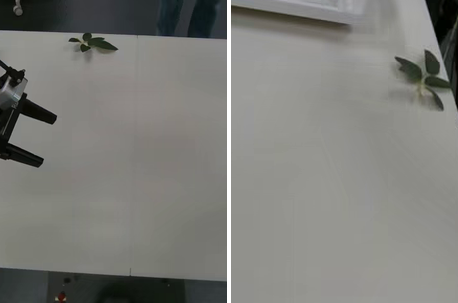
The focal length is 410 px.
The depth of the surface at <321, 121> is 56 centimeters.
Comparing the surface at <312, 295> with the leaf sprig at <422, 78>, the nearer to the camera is the surface at <312, 295>.
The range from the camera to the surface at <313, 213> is 46 centimeters.
